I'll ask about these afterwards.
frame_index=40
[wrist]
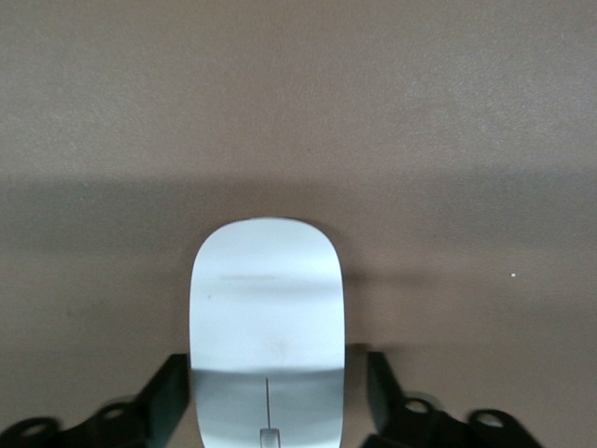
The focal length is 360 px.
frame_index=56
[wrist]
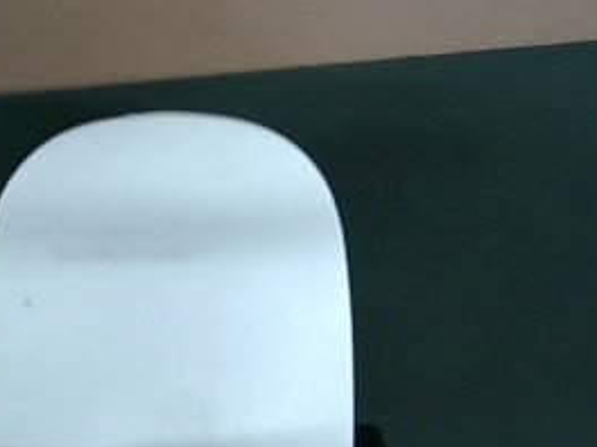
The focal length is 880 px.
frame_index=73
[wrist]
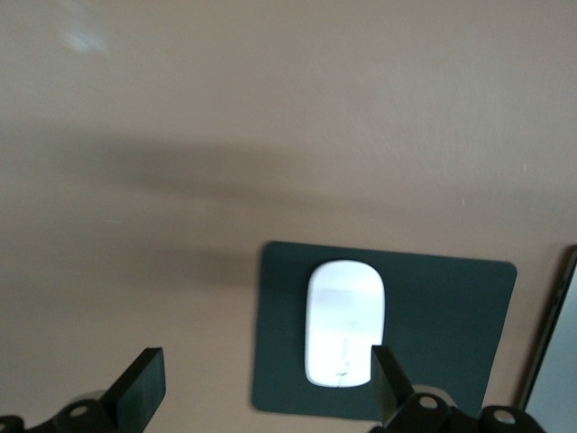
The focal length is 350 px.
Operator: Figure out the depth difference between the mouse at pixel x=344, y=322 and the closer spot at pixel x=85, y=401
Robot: 16.9 cm
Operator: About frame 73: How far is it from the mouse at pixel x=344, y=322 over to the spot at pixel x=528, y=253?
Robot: 15.8 cm
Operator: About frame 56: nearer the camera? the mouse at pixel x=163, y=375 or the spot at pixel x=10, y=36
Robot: the mouse at pixel x=163, y=375
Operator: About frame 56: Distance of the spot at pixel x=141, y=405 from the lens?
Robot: 14.3 cm
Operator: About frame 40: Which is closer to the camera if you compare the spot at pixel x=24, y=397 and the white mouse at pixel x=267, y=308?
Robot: the white mouse at pixel x=267, y=308
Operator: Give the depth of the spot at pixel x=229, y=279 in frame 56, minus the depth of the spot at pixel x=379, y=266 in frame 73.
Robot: -14.0 cm
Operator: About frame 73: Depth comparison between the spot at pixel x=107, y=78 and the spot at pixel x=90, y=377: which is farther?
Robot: the spot at pixel x=90, y=377
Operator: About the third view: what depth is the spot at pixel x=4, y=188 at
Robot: 26.7 cm
